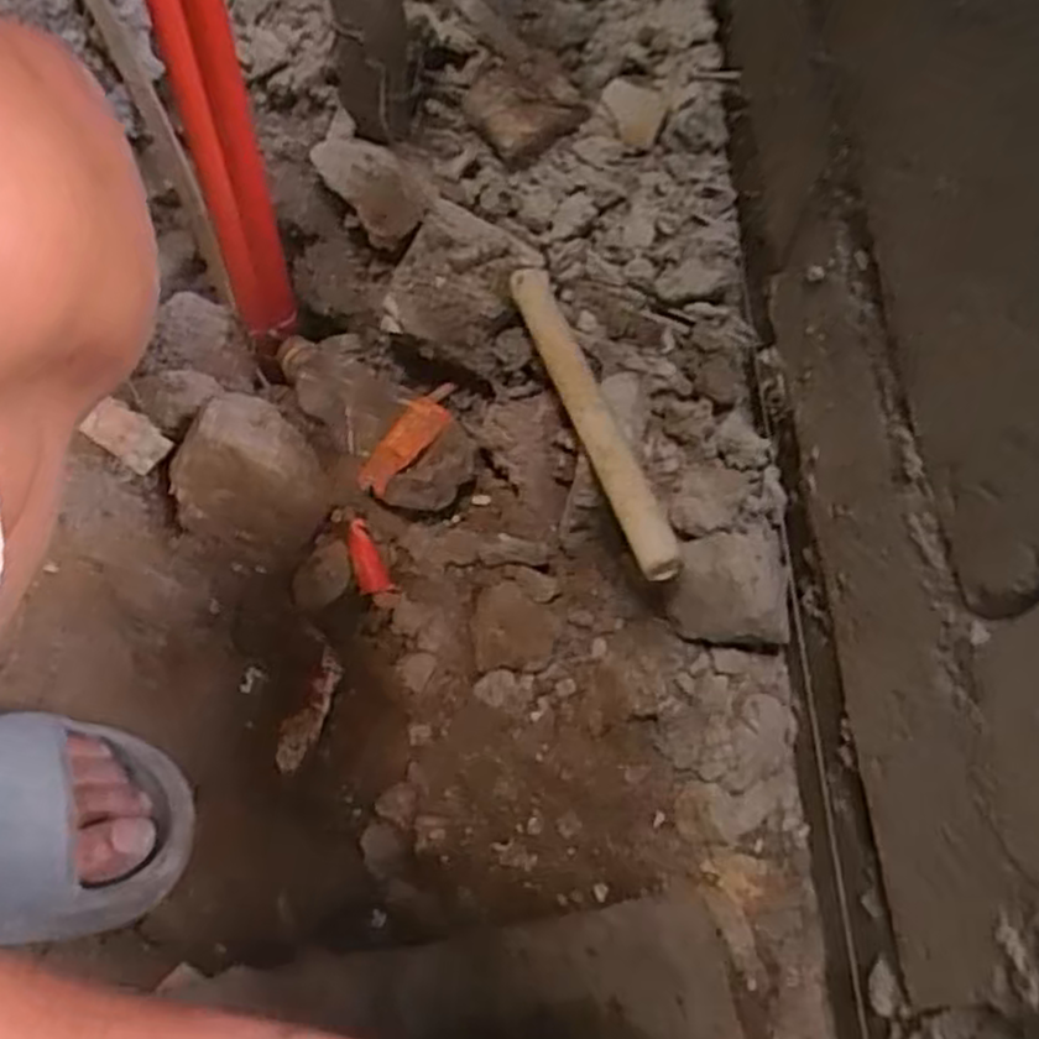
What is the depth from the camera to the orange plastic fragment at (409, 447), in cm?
66.8
